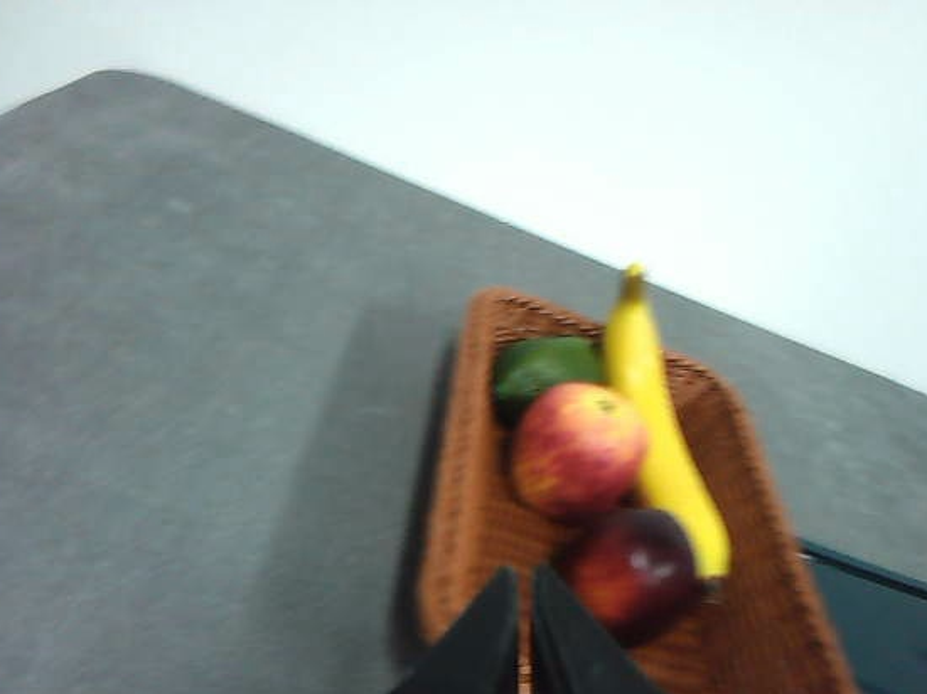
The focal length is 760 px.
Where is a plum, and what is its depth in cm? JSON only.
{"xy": [634, 575], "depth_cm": 33.1}
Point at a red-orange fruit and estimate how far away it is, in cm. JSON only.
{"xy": [578, 445], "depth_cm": 37.9}
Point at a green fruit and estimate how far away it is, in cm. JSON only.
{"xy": [545, 373], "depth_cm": 43.8}
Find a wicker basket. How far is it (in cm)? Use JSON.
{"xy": [464, 507], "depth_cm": 31.6}
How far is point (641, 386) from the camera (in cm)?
45.9
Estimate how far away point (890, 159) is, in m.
0.718
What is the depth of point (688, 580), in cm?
34.4
